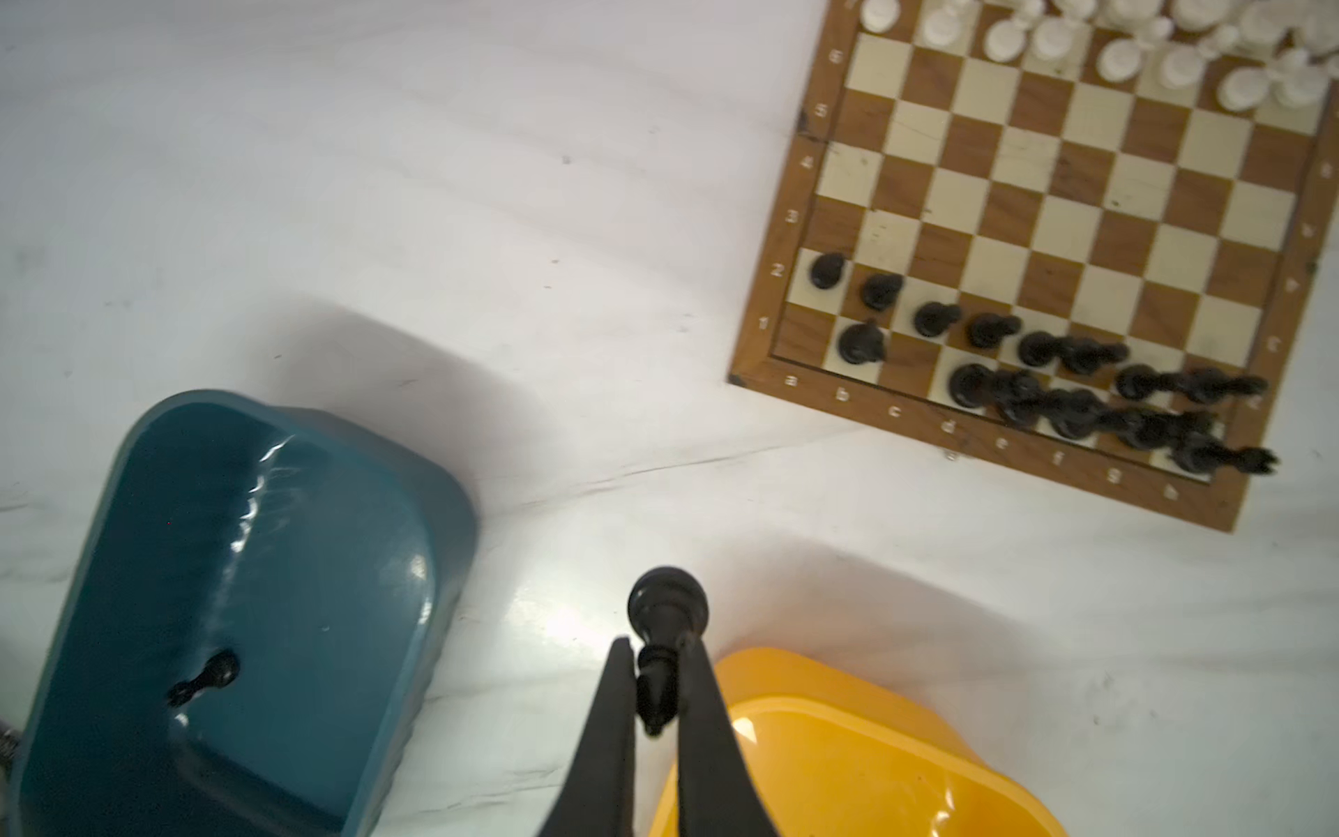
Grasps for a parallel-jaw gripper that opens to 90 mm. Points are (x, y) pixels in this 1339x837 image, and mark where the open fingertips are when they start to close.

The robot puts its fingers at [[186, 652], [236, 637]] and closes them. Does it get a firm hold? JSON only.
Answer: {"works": false, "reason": "slips"}

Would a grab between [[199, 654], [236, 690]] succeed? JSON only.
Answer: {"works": true}

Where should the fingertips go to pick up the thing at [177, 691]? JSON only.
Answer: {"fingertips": [[204, 699], [230, 642]]}

